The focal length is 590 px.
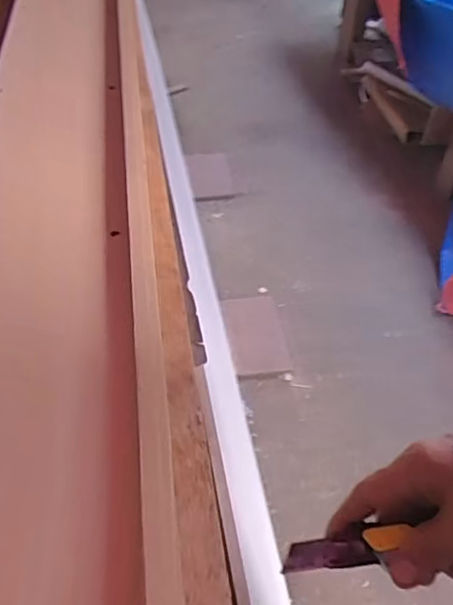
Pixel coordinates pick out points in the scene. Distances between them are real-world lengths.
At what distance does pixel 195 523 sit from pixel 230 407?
3.516 ft

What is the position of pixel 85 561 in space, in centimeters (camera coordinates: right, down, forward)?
(-9.1, 16.9, 40.9)

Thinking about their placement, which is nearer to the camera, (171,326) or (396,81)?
(171,326)

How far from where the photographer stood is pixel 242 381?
158.0cm

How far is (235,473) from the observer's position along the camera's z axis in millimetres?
1391

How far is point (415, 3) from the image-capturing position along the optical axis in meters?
2.04

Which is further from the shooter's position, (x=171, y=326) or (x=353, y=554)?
(x=171, y=326)

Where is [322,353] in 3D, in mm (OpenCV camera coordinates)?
(273, 143, 1679)

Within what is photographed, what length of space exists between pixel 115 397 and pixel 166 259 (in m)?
0.22

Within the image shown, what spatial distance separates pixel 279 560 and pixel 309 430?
1.079ft

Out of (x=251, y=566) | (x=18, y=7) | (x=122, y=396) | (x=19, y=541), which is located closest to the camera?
(x=19, y=541)

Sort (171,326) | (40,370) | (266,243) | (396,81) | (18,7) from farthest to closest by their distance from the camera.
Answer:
(396,81)
(266,243)
(18,7)
(171,326)
(40,370)

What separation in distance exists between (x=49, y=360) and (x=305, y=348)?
3.994ft

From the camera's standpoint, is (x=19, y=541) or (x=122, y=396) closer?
(x=19, y=541)

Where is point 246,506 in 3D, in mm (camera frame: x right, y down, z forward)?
(46, 443, 1336)

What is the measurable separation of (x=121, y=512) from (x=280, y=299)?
54.97 inches

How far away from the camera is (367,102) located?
2.61 meters

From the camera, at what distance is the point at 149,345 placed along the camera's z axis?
0.50m

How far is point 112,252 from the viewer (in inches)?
23.66

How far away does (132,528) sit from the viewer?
415mm

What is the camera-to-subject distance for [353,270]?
207.8cm

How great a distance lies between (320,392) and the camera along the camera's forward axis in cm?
157.8

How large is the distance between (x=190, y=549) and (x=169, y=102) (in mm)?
2551
